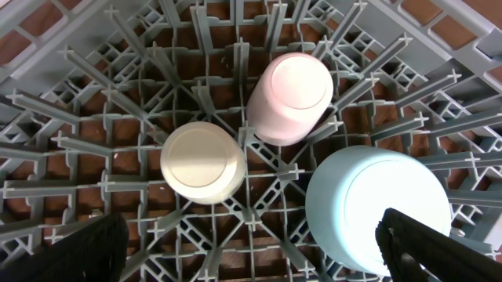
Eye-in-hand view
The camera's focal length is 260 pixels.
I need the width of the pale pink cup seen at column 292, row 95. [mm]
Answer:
~57 mm
